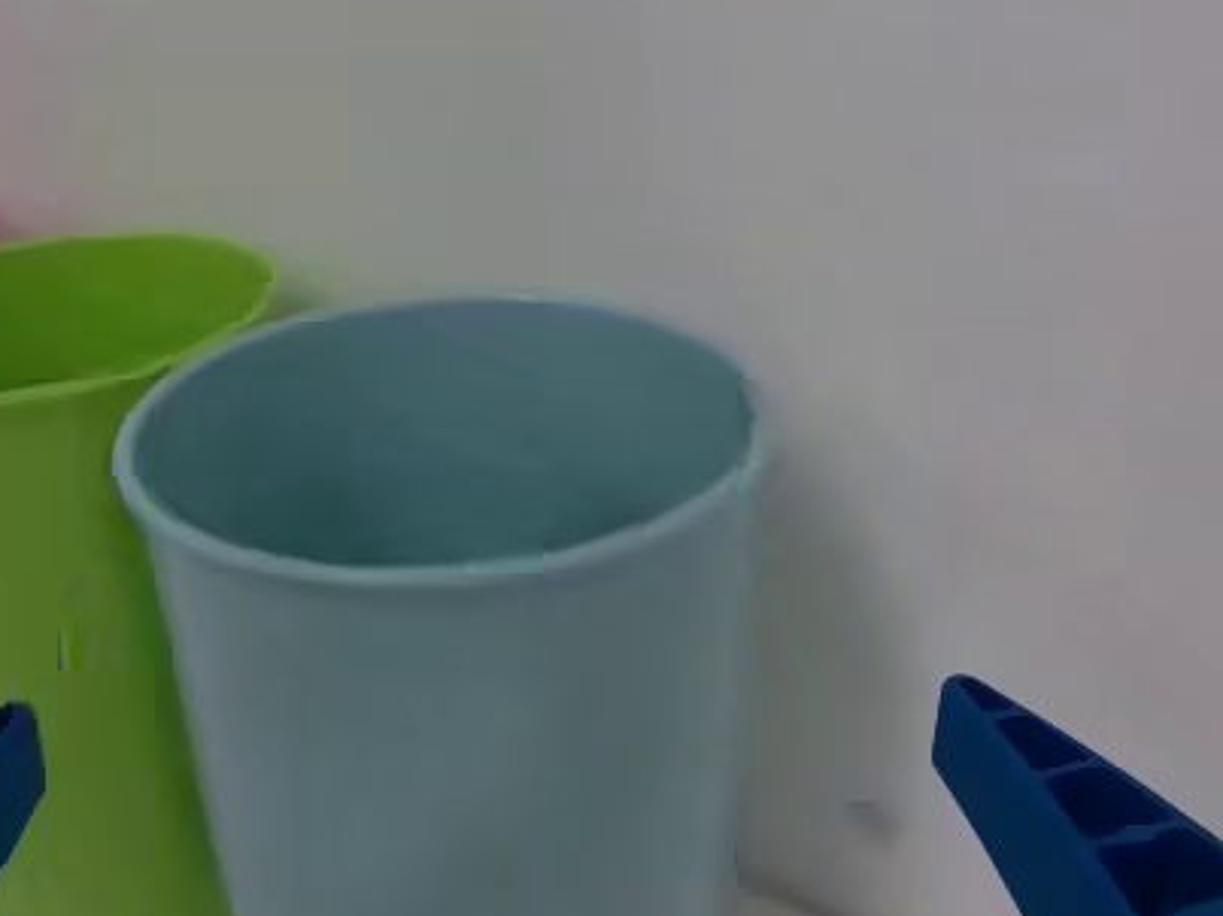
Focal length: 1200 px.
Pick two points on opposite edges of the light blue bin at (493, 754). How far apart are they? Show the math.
Actual span ≈ 14.3 cm
Opposite edges: (215, 825), (741, 691)
Apparent span = √((741 - 215)² + (825 - 691)²) = 543 px
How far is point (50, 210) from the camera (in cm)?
52.6
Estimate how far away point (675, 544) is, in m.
0.259
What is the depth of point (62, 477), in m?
0.344
